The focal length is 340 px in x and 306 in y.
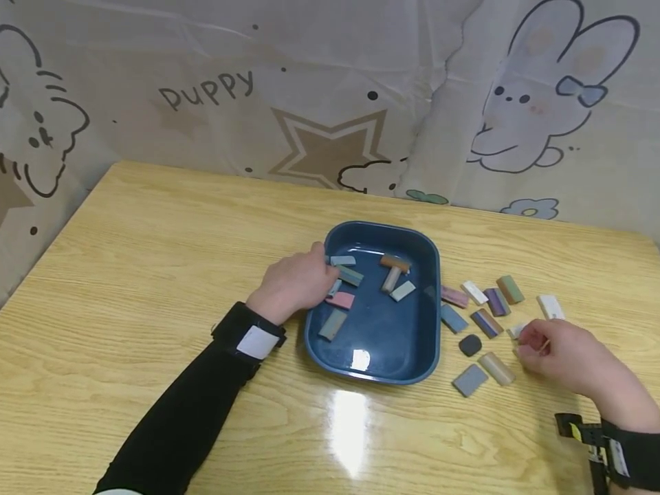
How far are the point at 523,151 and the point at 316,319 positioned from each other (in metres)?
0.408

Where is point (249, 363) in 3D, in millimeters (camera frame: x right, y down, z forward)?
(-86, 138, 364)

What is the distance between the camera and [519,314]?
1.695ft

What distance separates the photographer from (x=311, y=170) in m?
0.596

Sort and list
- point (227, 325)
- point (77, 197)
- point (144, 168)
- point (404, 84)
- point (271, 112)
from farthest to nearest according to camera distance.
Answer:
point (144, 168), point (77, 197), point (271, 112), point (404, 84), point (227, 325)

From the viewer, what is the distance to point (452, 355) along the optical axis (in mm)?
482

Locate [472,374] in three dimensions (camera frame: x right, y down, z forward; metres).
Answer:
(0.190, 0.188, 0.465)

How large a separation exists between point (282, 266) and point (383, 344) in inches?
7.24

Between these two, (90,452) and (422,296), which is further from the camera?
(422,296)

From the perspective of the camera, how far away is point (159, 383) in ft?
1.394

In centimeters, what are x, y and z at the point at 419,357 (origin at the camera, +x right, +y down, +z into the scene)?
(11.5, 15.7, 44.6)

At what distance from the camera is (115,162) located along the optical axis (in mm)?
633

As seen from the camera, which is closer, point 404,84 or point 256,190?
point 404,84

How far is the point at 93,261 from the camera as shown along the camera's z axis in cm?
51.3

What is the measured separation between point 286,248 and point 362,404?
10.82 inches

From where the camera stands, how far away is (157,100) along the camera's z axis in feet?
1.625

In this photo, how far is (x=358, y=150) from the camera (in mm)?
539

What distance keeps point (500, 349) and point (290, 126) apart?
47.2 centimetres

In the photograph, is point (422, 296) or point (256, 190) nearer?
point (422, 296)

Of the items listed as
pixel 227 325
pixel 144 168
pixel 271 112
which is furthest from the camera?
pixel 144 168

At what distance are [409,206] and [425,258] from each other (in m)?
0.161

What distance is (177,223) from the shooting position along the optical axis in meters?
0.574

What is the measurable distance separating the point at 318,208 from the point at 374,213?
0.100 meters
